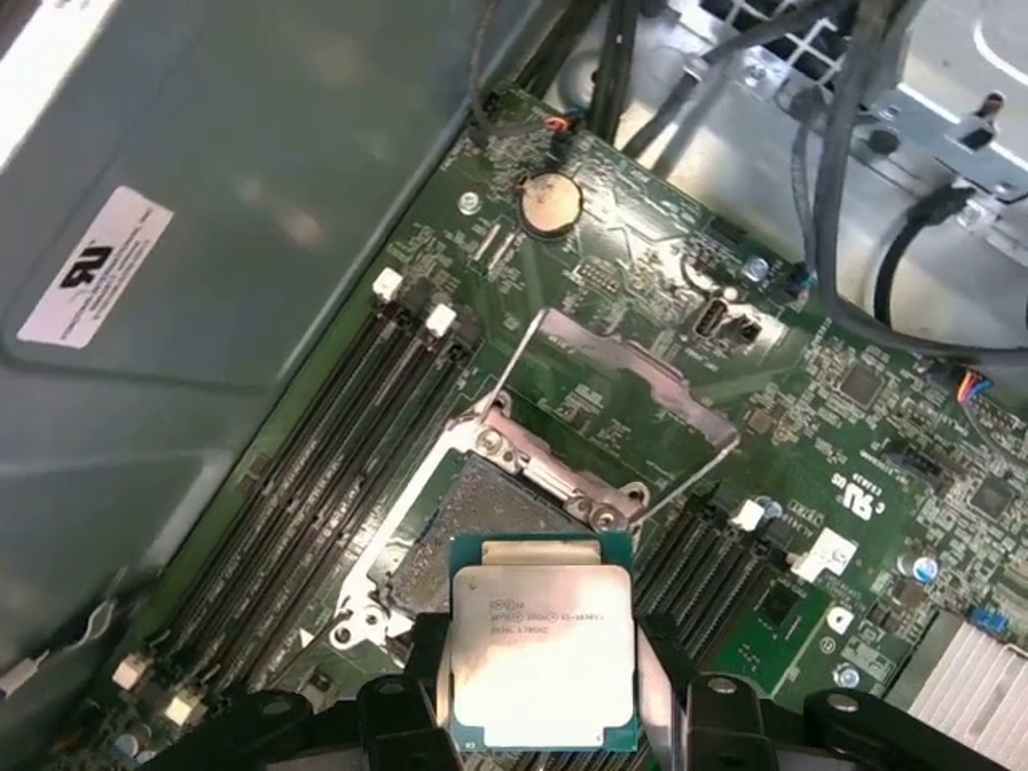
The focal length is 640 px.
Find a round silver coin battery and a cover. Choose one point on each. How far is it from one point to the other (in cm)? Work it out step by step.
Round silver coin battery: pixel (551, 204), depth: about 21.3 cm
Cover: pixel (656, 373), depth: about 21.6 cm
Gap across the image: about 6.7 cm
Depth gap = 21.6 - 21.3 = 0.3 cm
Total distance = sqrt(gap across the image^2 + depth gap^2) = sqrt(6.7^2 + 0.3^2) = 6.7 cm
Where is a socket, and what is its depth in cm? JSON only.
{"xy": [474, 514], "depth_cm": 21.2}
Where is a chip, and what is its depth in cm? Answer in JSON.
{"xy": [538, 656], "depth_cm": 15.1}
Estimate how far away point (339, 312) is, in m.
0.220
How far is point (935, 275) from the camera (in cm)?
23.0
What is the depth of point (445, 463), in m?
0.215
